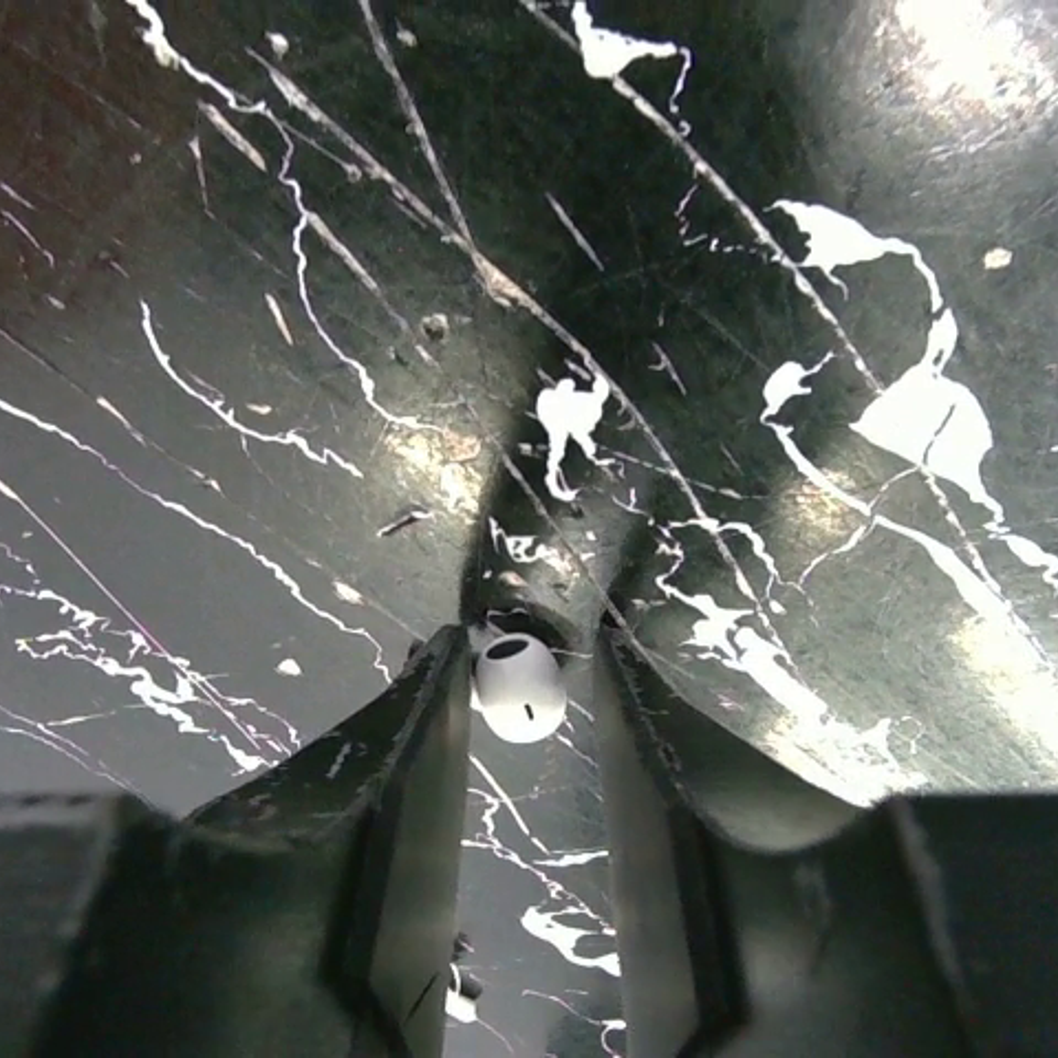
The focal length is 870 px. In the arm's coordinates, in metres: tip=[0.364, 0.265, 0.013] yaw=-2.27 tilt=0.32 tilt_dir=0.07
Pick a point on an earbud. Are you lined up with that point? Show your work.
Earbud: at (521, 693)
Spot straight below the gripper: (527, 650)
Gap right in the picture ≈ 0.000 m
Gap up in the picture ≈ -0.006 m
Picture right, in the arm's axes = (cos(yaw), sin(yaw)) = (cos(-2.27), sin(-2.27)) = (-0.644, -0.765)
Picture up, in the arm's axes = (-sin(yaw), cos(yaw)) = (0.765, -0.644)
Move = gap right * picture right + gap up * picture up = 0.000 * (-0.644, -0.765) + (-0.006) * (0.765, -0.644) = (-0.005, 0.004) m
Target = tip + move = (0.364, 0.265) + (-0.005, 0.004) = (0.359, 0.269) m
Distance to move = sqrt((-0.005)^2 + 0.004^2) = 0.006 m
Lined up (within 0.02 m)? 0.006 < 0.02, so yes
